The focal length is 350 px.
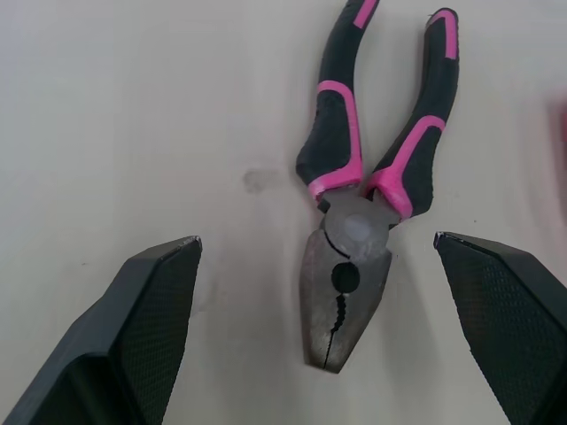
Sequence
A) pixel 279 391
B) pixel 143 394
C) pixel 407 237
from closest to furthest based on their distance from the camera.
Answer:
pixel 143 394
pixel 279 391
pixel 407 237

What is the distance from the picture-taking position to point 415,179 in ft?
0.40

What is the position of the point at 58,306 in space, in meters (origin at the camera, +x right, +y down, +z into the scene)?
(-0.068, 0.028, 0.103)

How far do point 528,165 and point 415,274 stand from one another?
0.08m

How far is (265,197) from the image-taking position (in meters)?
0.13

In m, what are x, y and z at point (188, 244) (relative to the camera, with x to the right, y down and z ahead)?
(-0.025, 0.008, 0.090)

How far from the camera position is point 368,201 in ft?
0.39

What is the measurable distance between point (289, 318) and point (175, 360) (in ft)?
0.14

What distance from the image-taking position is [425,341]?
4.47 inches

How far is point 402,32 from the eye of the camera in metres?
0.16

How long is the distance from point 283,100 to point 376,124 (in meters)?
0.04

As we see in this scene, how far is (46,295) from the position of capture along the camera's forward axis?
0.10m

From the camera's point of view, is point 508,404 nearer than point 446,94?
Yes

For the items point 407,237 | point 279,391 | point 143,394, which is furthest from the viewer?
point 407,237

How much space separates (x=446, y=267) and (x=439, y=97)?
0.242ft

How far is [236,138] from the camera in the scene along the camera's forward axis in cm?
13.3

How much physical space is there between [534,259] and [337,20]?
121mm

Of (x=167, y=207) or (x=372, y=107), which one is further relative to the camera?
(x=372, y=107)

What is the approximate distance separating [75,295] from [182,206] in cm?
4.2

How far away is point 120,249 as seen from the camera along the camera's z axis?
11.2cm

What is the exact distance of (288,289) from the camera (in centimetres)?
11.5

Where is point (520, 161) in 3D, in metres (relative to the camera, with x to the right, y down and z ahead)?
(0.100, -0.021, 0.147)

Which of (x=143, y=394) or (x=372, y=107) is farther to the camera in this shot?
(x=372, y=107)
